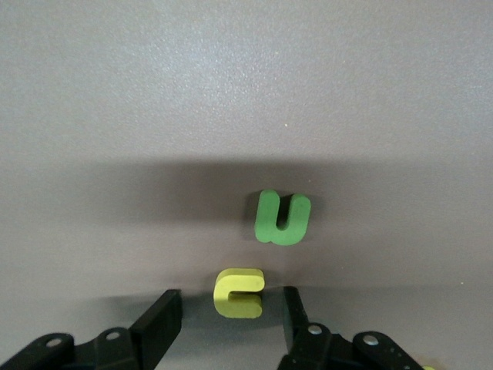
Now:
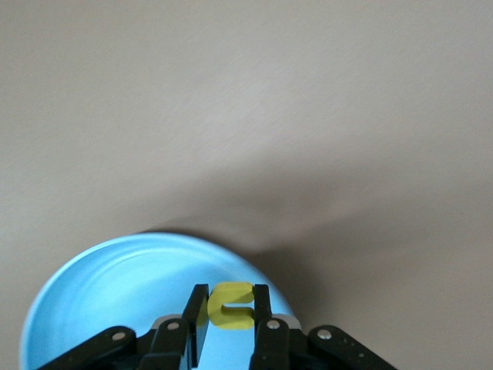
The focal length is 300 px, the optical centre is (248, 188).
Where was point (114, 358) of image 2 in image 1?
on the gripper
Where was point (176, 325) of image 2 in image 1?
on the gripper
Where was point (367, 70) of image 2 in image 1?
out of view
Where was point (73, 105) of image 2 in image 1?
out of view
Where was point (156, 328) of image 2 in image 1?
on the gripper
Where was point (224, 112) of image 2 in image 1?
out of view
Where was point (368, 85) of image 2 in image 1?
out of view
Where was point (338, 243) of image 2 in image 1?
out of view
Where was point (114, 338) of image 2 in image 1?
on the gripper
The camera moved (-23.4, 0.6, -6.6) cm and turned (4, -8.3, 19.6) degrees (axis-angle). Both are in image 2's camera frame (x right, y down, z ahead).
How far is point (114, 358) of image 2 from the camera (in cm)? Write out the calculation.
Match in image 1: it moves with the camera, so can't triangulate
Depth by eye: about 10.2 cm
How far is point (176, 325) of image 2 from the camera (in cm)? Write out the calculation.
Match in image 1: it moves with the camera, so can't triangulate
Depth by eye: about 11.7 cm
